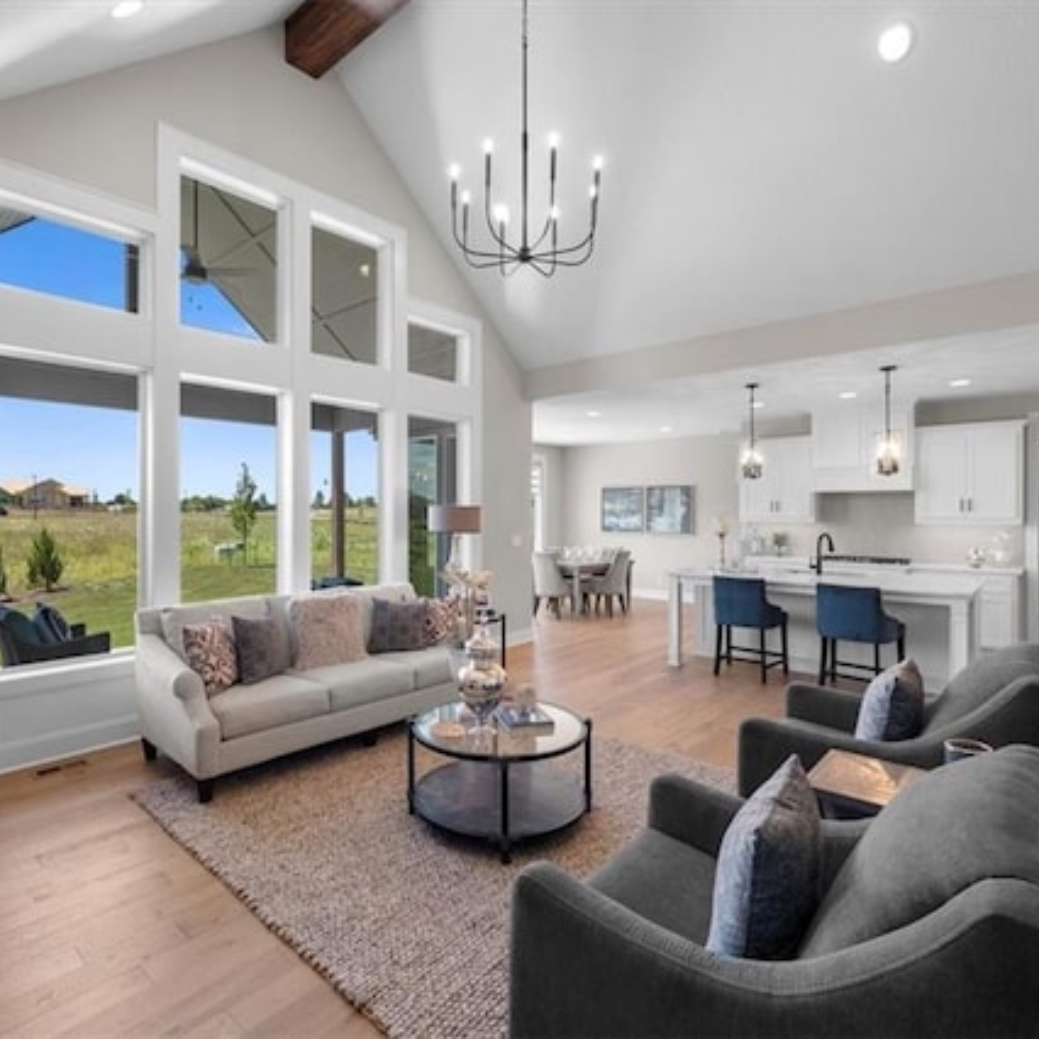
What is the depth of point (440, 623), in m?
4.74
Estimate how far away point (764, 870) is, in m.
1.30
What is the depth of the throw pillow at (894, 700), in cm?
250.6
